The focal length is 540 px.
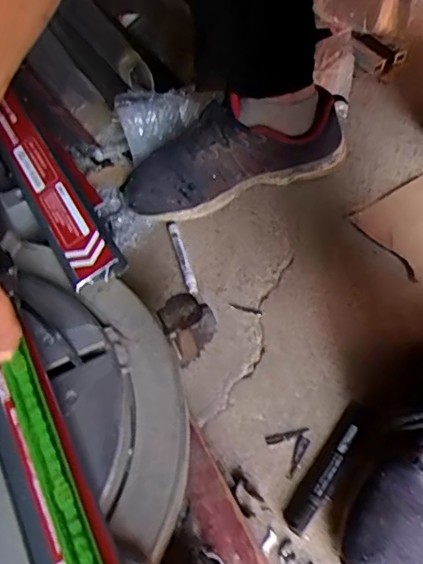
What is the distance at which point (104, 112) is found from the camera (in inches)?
28.98

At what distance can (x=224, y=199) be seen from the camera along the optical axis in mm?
661

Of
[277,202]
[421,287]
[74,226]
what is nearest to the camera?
[74,226]

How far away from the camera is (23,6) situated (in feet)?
1.036

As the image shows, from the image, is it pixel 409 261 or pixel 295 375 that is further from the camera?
pixel 409 261

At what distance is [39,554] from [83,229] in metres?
0.269

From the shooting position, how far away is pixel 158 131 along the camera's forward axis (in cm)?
68.2

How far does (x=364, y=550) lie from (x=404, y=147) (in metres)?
0.504

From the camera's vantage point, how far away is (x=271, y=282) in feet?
2.008

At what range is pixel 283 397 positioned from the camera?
53.8 cm

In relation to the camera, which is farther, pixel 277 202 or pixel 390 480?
pixel 277 202

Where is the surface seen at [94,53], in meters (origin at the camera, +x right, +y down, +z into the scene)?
(-0.162, -0.317, 0.732)

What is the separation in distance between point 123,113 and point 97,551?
1.623 feet

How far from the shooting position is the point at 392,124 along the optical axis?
29.67 inches

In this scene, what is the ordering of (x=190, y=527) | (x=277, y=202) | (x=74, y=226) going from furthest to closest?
(x=277, y=202), (x=74, y=226), (x=190, y=527)

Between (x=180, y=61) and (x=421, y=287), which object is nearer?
(x=421, y=287)

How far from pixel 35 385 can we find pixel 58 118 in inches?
17.54

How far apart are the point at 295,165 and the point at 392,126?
188 millimetres

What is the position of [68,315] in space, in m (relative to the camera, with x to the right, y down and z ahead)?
(-0.124, 0.029, 0.464)

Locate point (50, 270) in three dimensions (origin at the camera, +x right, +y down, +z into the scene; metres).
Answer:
(-0.154, -0.011, 0.510)

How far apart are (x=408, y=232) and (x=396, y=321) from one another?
0.125 m

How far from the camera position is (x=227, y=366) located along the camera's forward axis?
0.554m

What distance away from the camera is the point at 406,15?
2.647ft
